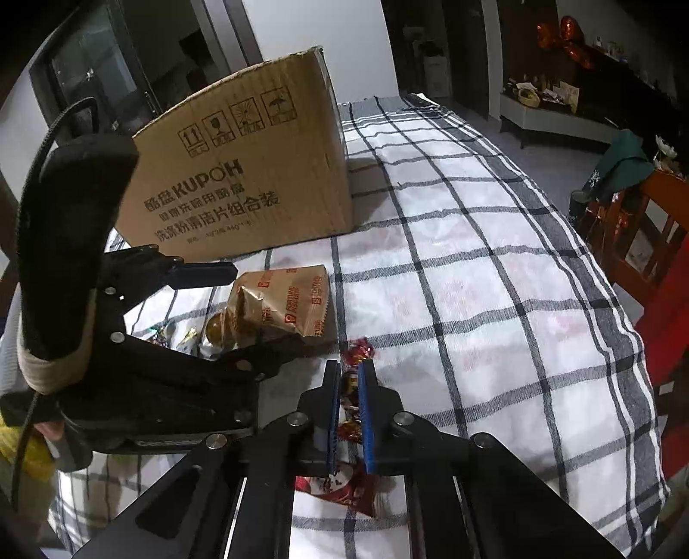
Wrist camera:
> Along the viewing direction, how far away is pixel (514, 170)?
0.227 meters.
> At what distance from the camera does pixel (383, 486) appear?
0.111 meters.
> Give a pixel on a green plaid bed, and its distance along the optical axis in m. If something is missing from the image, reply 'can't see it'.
can't see it
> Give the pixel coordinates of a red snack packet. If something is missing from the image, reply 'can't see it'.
(344, 486)
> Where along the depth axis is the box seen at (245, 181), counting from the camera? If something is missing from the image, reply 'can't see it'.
0.166 meters.
